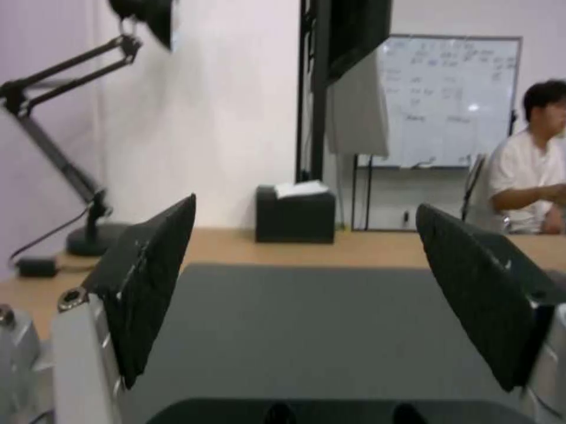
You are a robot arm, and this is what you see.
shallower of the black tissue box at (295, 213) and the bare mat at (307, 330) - the bare mat
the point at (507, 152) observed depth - 1.89 m
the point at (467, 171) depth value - 3.01 m
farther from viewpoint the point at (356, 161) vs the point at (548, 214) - the point at (356, 161)
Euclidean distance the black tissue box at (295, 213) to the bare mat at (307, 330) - 0.34 m
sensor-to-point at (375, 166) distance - 2.88 m
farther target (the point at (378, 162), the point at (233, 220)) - the point at (378, 162)
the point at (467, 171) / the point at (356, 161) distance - 1.23 m
